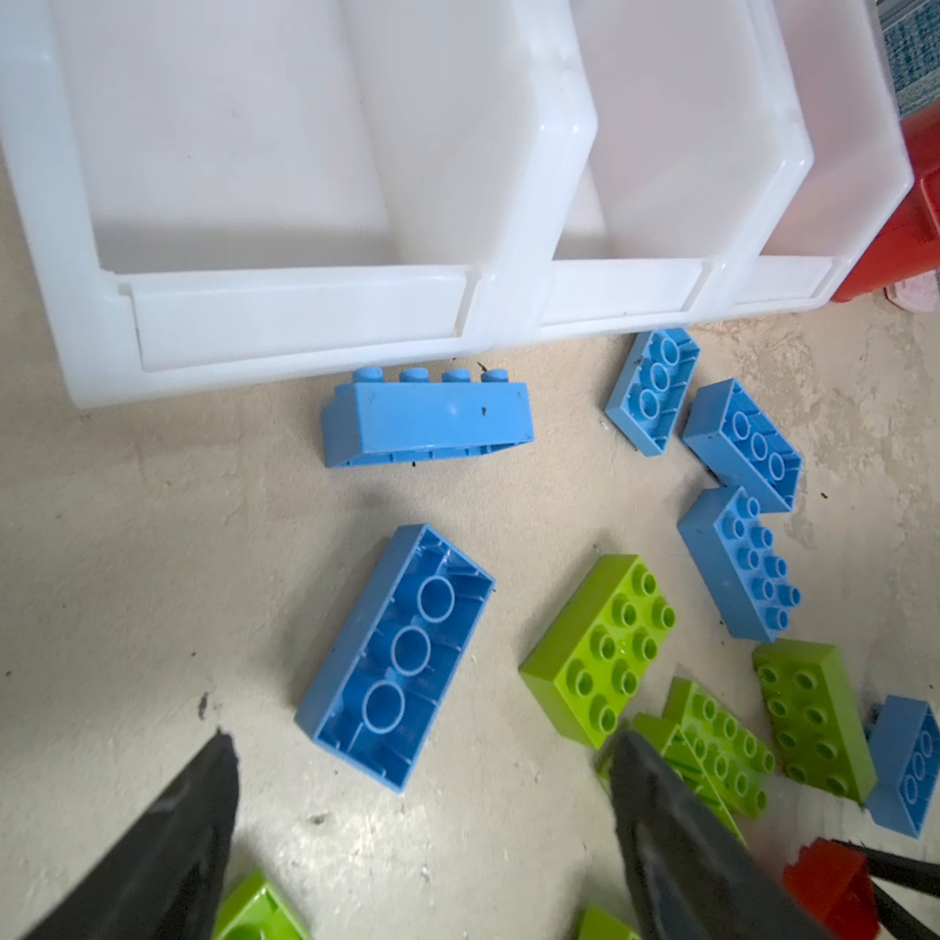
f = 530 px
how far do the fingers have to go forward to get to the upside-down blue lego
I need it in millimetres. Return JSON.
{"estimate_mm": 56}

side-to-side offset of the upside-down blue lego from fingertips
I need it in millimetres. Return JSON. Positive means right.
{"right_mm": -7}

